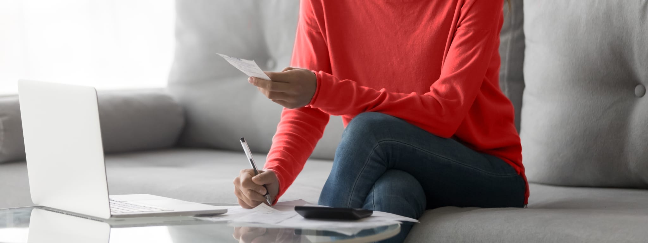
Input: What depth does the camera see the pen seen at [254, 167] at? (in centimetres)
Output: I'd say 175.4 centimetres.
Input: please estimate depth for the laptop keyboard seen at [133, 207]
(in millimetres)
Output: 1637 millimetres from the camera.
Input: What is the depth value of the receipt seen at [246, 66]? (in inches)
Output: 60.3 inches, roughly.
